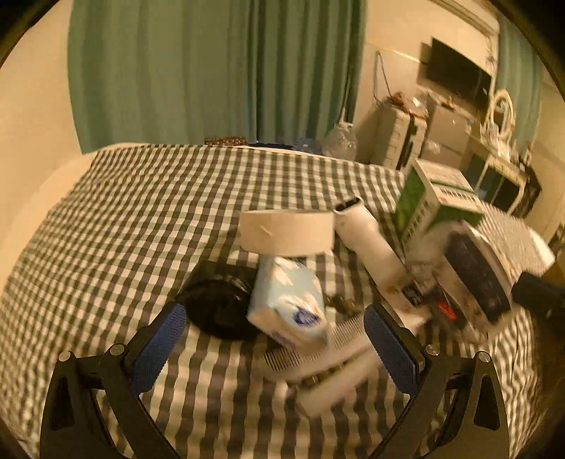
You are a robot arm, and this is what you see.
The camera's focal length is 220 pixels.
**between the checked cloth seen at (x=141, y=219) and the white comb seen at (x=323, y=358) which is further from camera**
the checked cloth

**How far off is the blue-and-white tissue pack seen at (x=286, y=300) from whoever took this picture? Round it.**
0.11 m

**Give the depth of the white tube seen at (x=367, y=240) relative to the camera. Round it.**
0.19 m

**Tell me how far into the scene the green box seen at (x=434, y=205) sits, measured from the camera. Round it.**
0.16 m

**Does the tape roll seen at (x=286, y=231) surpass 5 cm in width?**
no

